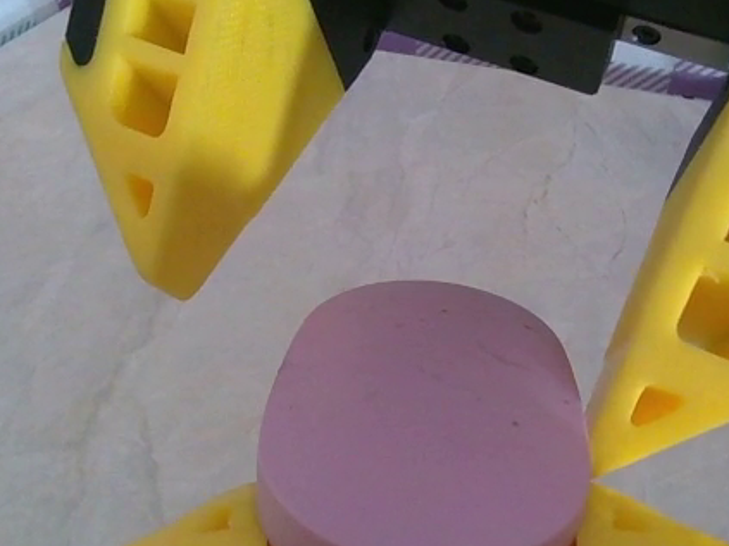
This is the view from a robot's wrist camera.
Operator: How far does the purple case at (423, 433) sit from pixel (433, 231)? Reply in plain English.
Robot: Somewhere around 38.0 centimetres.
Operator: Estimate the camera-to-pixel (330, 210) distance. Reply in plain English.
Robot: It's about 46.9 centimetres away.
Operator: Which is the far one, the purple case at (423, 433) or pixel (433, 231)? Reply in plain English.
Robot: Pixel (433, 231) is the farther one.
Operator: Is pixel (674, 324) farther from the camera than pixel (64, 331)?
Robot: No
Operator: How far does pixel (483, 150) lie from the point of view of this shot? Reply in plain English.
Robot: Around 52.1 centimetres.
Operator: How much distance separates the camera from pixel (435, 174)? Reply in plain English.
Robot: It's roughly 49.9 centimetres from the lens.
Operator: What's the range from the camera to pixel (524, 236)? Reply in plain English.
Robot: I'd estimate 44.5 centimetres.
